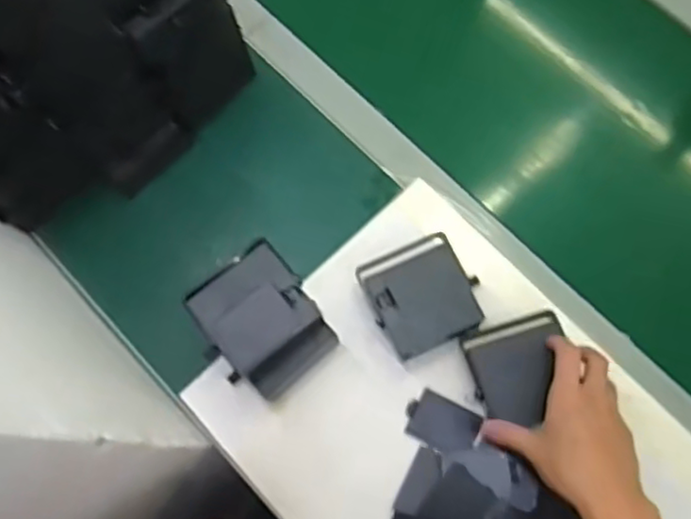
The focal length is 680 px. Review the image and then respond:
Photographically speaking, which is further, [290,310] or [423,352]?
[423,352]

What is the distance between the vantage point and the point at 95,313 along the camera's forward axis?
25.71 inches

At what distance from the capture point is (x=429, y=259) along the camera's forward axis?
2.061 feet

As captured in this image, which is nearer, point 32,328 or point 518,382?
point 32,328

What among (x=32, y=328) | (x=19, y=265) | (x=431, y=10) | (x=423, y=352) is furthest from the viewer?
(x=431, y=10)

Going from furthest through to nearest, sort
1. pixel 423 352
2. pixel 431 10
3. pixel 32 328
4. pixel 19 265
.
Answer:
pixel 431 10, pixel 423 352, pixel 19 265, pixel 32 328

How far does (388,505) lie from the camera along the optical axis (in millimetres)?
607

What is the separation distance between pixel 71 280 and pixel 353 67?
76.2cm

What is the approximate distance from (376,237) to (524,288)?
149 millimetres

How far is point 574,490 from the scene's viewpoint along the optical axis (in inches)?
18.75

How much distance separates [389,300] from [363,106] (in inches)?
9.07

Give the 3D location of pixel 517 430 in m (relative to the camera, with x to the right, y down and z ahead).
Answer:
(0.136, 0.135, 0.536)

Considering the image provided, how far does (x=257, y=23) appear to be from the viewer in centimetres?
74.8

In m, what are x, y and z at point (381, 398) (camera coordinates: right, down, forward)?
(0.033, 0.128, 0.625)

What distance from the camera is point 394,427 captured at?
617 millimetres

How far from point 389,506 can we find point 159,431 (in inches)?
8.51

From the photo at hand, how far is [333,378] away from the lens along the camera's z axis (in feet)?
2.081

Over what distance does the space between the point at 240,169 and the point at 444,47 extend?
1.837ft

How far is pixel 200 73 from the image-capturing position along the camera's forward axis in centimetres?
64.6

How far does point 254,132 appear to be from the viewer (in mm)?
713

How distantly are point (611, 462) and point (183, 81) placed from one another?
0.488 meters

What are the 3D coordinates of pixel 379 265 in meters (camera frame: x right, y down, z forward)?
(0.031, 0.006, 0.620)
